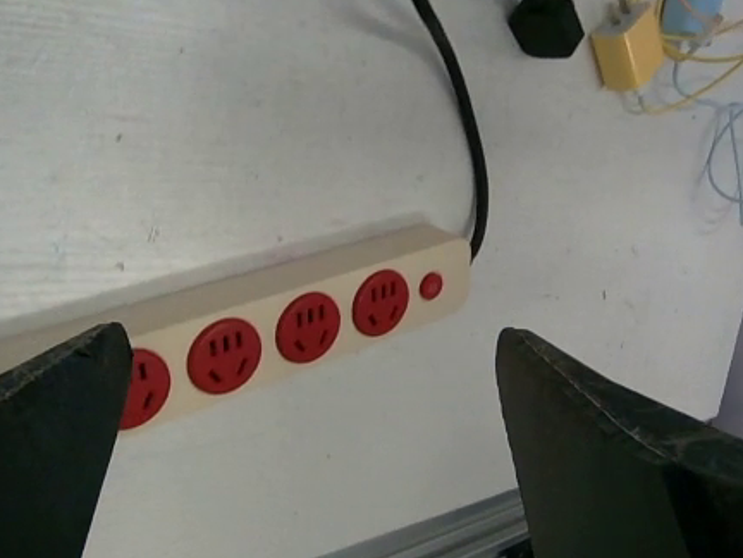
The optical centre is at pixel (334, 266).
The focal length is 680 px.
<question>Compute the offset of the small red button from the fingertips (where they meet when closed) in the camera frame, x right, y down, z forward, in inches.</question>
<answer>[2.4, -0.3, 8.6]</answer>
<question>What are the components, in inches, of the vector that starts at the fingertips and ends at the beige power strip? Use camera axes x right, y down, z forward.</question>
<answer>[-1.8, 0.6, 5.8]</answer>
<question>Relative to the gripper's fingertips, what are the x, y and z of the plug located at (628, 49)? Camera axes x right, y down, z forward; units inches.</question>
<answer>[7.7, -6.2, 11.2]</answer>
